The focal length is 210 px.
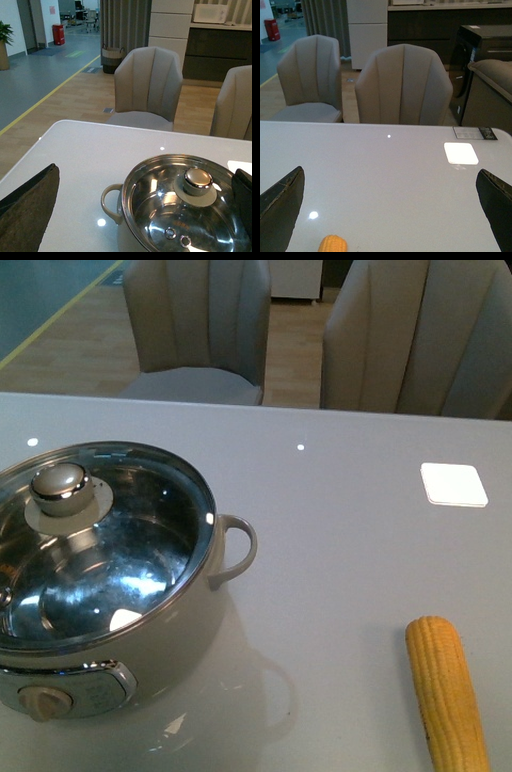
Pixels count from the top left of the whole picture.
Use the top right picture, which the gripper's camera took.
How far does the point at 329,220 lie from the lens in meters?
0.458

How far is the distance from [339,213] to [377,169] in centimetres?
17.5

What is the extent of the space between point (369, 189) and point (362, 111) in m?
0.500

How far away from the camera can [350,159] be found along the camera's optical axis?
64.3 cm

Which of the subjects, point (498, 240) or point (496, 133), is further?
point (496, 133)

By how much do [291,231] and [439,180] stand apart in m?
0.542

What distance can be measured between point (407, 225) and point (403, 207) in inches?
1.92

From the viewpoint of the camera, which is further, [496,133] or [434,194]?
[496,133]

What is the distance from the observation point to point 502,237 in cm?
8.6

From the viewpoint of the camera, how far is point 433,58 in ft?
3.233

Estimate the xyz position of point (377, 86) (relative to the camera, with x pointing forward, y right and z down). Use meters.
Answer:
(1.002, -0.040, -0.187)

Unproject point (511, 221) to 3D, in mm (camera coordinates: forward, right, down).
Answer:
(81, 47, 36)

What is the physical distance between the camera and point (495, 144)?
2.392 feet

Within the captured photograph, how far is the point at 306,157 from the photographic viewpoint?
2.106ft

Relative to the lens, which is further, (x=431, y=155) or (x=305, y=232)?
(x=431, y=155)

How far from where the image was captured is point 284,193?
7.7cm

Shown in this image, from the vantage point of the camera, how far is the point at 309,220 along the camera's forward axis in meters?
0.455
